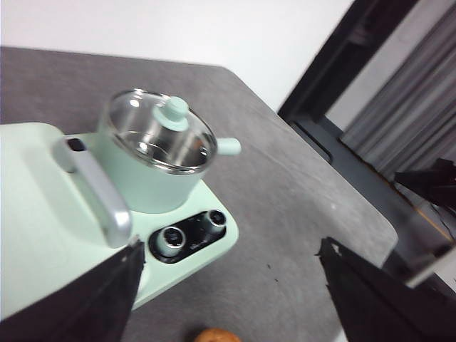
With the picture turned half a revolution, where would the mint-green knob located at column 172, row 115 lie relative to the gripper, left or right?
Right.

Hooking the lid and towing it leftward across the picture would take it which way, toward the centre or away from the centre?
Away from the centre.

